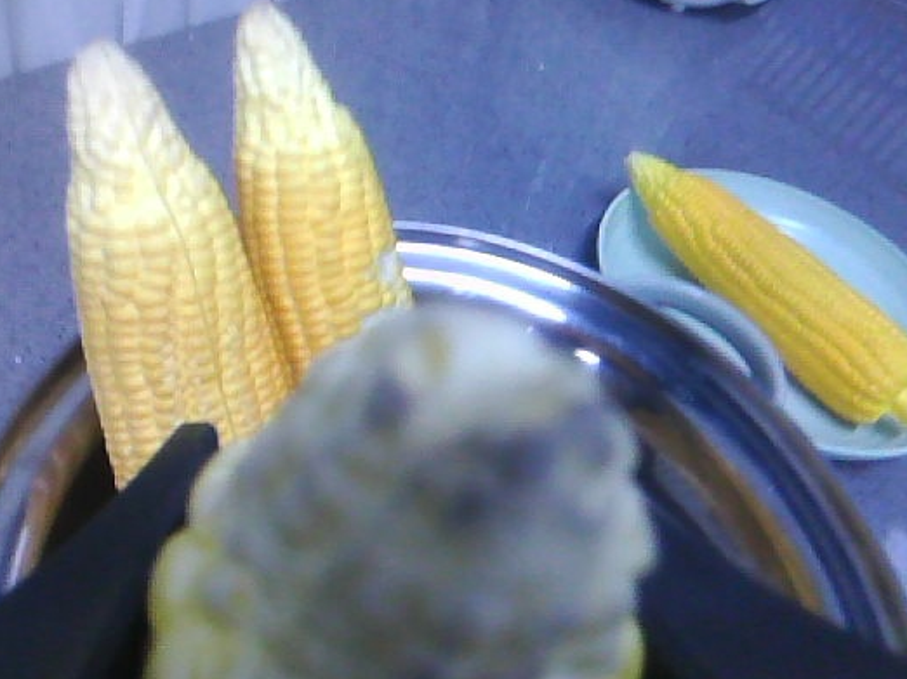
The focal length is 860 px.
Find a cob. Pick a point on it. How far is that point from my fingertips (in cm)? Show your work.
Where the fingertips would meet: pixel (362, 473), depth ≈ 12.0 cm
Cob: pixel (179, 344), depth ≈ 20.1 cm
Forward = object depth - fingertip depth = 20.1 - 12.0 = 8.1 cm
Right of the fingertips ≈ -4.2 cm
Down from the fingertips ≈ -1.0 cm
Total distance = sqrt(forward^2 + right^2 + down^2) = sqrt(8.1^2 + (-4.2)^2 + (-1.0)^2) = 9.2 cm
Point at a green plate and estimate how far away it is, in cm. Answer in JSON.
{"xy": [862, 257], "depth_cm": 50.5}
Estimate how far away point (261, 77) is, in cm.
21.6
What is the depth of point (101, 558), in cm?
8.1
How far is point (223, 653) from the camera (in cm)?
7.3
